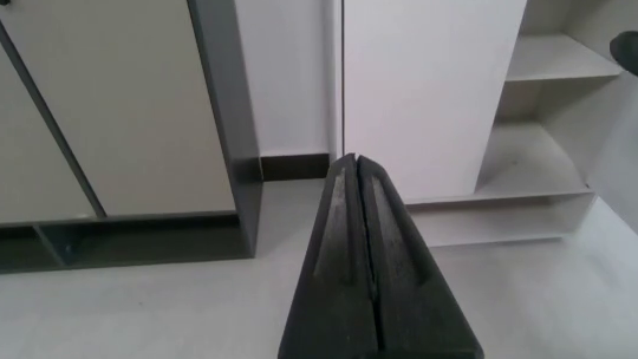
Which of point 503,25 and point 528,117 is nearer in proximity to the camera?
point 503,25

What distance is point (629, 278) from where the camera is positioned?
55.9cm

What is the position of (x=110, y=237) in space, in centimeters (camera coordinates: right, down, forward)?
(-34.3, 9.7, 63.7)

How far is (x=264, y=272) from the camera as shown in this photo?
599 mm

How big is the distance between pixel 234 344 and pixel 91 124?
12.82 inches

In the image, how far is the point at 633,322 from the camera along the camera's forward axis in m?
0.507

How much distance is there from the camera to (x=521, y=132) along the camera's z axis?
2.138ft

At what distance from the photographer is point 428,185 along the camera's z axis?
1.732 feet

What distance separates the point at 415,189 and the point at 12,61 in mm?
486

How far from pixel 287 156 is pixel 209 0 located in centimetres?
35.7

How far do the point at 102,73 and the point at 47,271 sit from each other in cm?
38.8

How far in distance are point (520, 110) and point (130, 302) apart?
71.2 centimetres

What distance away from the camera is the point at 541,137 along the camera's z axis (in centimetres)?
63.7

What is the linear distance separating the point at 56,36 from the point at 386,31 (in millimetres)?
329

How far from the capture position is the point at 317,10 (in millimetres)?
579

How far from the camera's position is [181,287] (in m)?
0.582

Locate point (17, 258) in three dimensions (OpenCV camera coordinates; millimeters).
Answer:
(-486, 127, 621)

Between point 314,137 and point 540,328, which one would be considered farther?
point 314,137

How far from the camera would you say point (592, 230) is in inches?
24.73

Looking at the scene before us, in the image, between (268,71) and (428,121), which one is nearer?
(428,121)

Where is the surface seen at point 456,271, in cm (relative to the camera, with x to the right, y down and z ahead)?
(21.1, 14.0, 58.3)
